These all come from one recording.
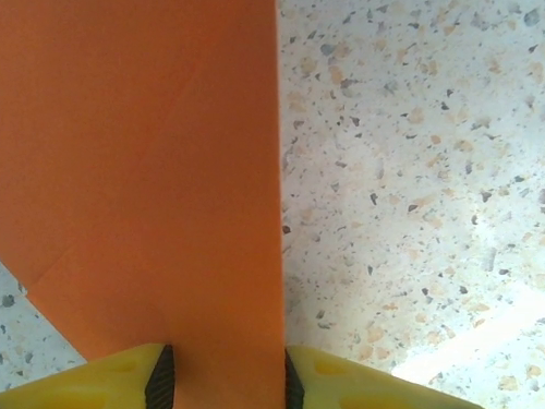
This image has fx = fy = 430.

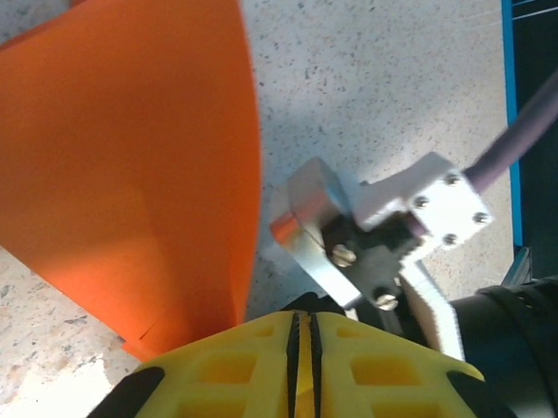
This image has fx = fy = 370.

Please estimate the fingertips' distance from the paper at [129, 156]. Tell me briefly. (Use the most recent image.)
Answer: 8.2 centimetres from the fingertips.
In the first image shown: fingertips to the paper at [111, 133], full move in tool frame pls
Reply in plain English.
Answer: 2.8 centimetres to the left, 4.3 centimetres up and 3.1 centimetres forward, relative to the hand.
